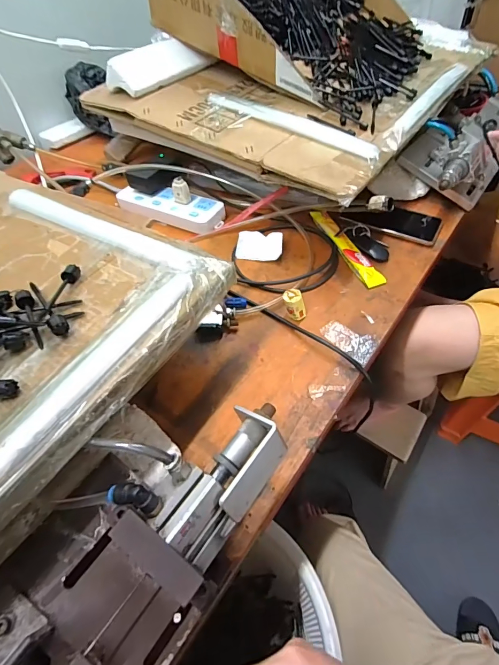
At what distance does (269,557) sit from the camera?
583mm

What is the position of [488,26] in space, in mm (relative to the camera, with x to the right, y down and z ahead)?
(1056, -1352, 1464)

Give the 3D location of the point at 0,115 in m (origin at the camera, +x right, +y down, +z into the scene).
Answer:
(-0.499, -0.442, 0.751)

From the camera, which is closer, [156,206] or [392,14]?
[156,206]

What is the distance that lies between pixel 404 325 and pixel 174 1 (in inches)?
27.86

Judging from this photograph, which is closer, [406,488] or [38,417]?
[38,417]

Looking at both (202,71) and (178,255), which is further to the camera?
(202,71)

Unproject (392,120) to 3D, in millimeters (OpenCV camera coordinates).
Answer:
(236, -349, 564)

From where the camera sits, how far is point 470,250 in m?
0.942

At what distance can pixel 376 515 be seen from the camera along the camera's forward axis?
1017mm

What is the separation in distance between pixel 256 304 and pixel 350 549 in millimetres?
367

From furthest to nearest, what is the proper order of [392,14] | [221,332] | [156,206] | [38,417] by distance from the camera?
1. [392,14]
2. [156,206]
3. [221,332]
4. [38,417]

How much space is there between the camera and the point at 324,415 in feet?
1.381

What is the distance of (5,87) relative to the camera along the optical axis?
0.729 meters

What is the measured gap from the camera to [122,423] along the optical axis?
0.385 meters

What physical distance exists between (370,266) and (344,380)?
0.667ft

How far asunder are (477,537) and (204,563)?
39.61 inches

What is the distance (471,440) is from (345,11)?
1140 mm

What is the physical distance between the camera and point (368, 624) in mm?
443

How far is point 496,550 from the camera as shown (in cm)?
95.4

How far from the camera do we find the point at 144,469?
376 mm

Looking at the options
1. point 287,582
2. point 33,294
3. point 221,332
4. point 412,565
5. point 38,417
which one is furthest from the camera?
point 412,565

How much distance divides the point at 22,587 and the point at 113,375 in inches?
6.76
